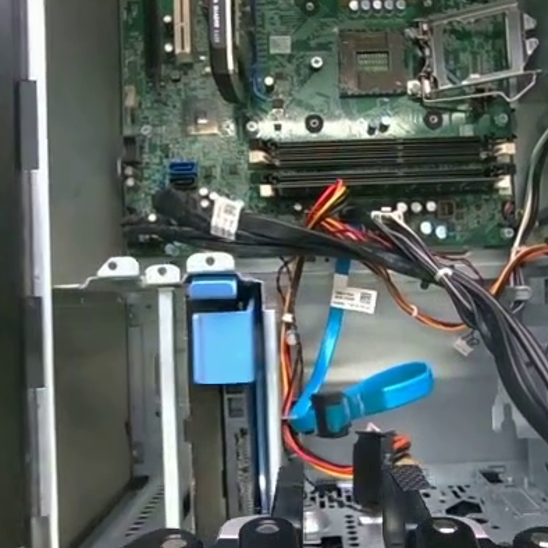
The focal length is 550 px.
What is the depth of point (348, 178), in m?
0.335
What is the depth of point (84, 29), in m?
0.288
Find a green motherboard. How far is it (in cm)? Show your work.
Position in the image: (337, 18)
Edges: (124, 93), (497, 93)
Size in pixels = 497 - 124 = 373 px
Physical size: about 22.9 cm
Depth = focal length * physical size / size in pixels = 550 * 22.9 / 373 = 33.8 cm
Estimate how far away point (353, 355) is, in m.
0.360
